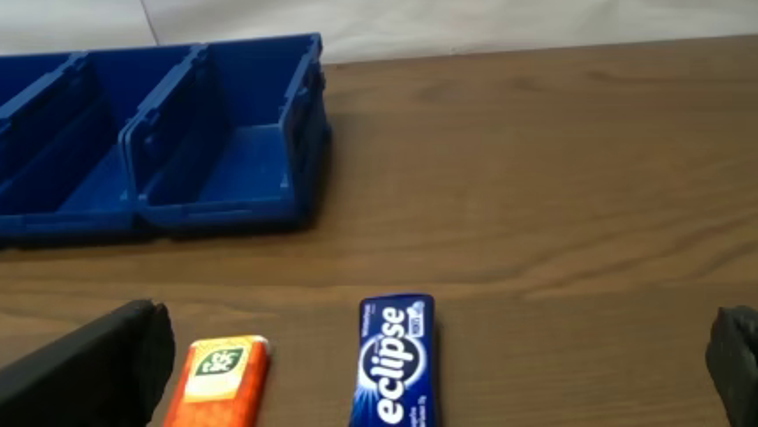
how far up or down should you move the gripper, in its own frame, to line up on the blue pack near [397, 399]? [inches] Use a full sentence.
The up/down move of the end effector in its own frame that lines it up with the blue pack near [397, 399] is 5.8 in down.
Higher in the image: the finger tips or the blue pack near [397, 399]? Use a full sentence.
In the image, the finger tips appear higher than the blue pack near [397, 399].
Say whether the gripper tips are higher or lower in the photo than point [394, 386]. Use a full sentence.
The gripper tips are higher in the photo.
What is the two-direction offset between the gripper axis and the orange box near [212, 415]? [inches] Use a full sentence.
The planar move that aligns the end effector with the orange box near [212, 415] is 4.2 in to the left and 6.2 in down.
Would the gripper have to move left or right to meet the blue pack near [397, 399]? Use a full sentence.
Relative to my fingers, the blue pack near [397, 399] is on my left.
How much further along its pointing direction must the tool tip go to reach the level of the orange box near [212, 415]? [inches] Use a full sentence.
The approach depth from the fingertips to the orange box near [212, 415] is about 3.5 in.
